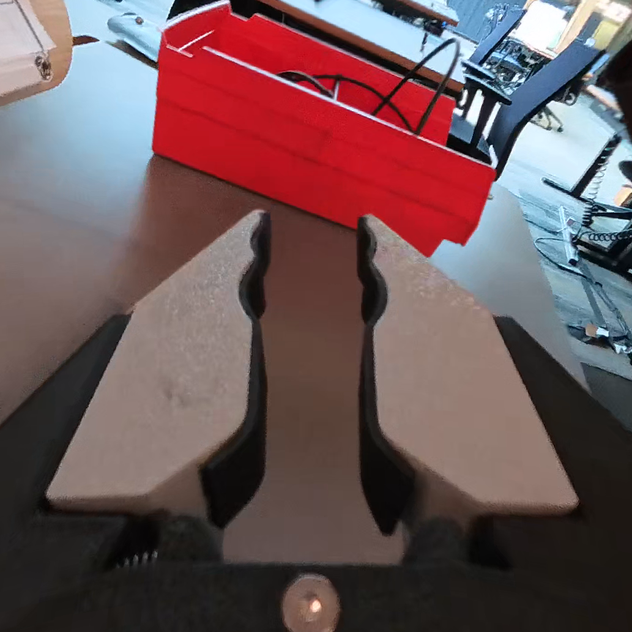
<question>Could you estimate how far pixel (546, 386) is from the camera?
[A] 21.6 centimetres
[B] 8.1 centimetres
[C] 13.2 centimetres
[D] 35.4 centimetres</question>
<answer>B</answer>
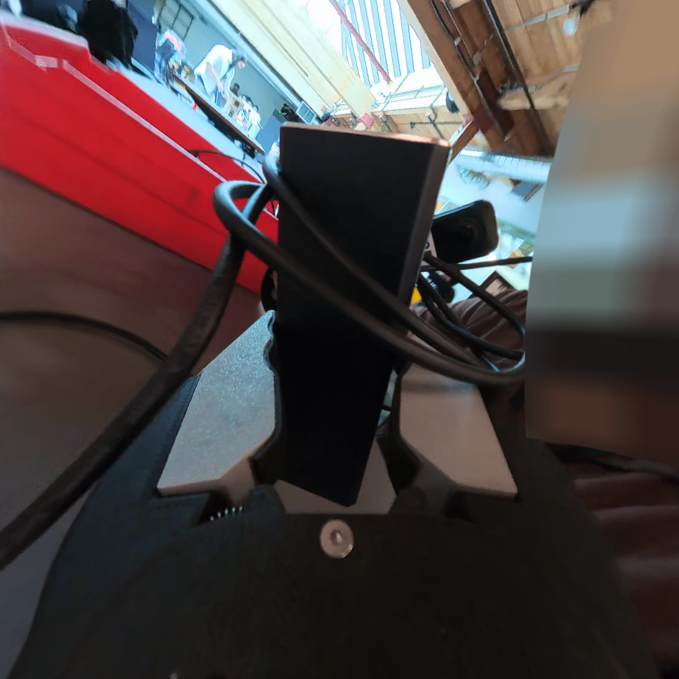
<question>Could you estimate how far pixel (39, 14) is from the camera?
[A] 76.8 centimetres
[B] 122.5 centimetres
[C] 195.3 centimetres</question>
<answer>B</answer>
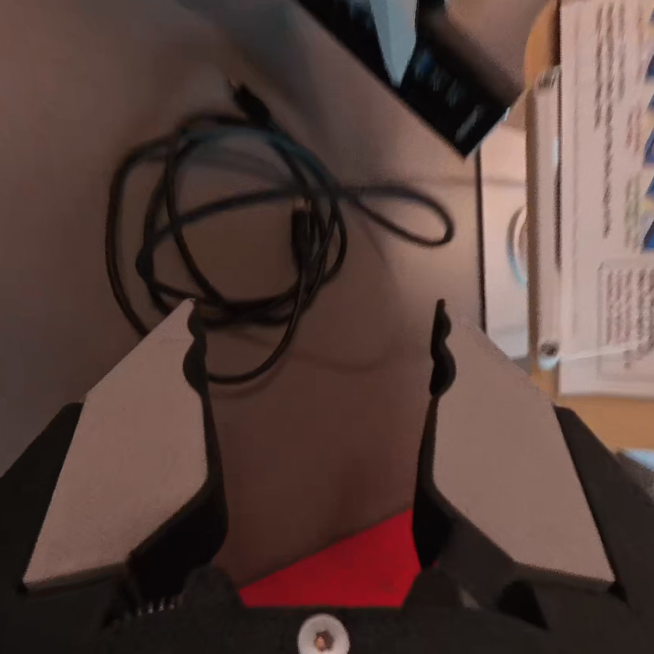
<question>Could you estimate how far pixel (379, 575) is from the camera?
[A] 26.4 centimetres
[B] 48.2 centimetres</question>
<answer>A</answer>
